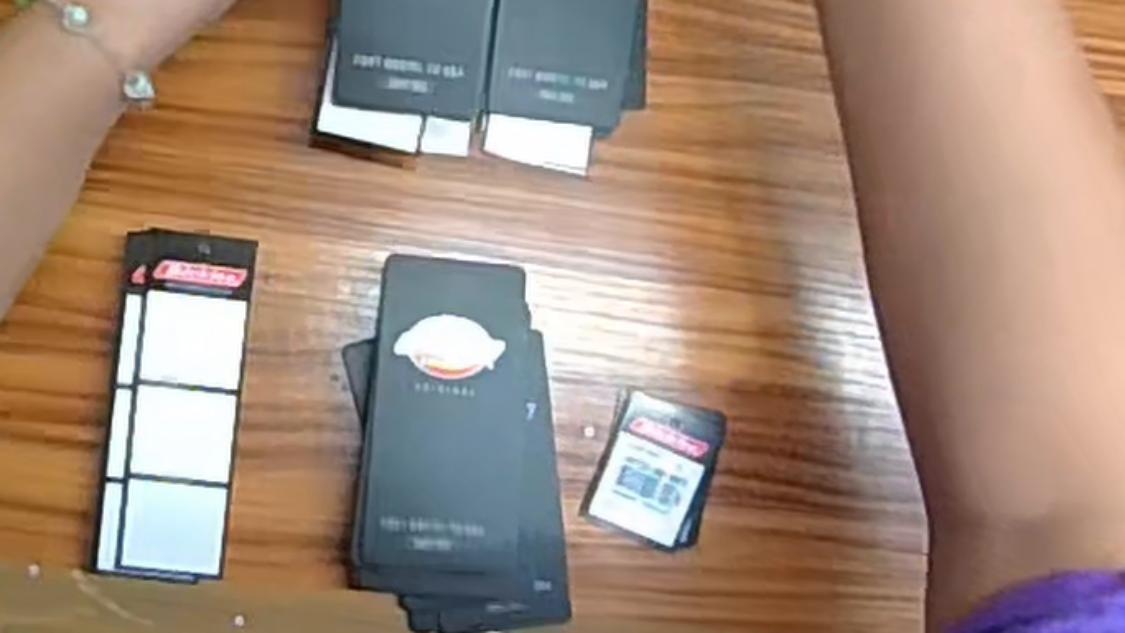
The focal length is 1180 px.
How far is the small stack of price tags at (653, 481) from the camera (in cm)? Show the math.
Edge pixels: (672, 401), (634, 541)
True size ≈ 5.4 cm
Size in pixels = √((672 - 634)² + (541 - 401)²) = 145 px
Depth = focal length · true size / size in pixels = 1180 · 5.4 / 145 = 43.9 cm
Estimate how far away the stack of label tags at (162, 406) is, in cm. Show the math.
Edge pixels: (191, 234), (153, 580)
True size ≈ 12.3 cm
Size in pixels = √((191 - 153)² + (580 - 234)²) = 348 px
Depth = focal length · true size / size in pixels = 1180 · 12.3 / 348 = 41.7 cm
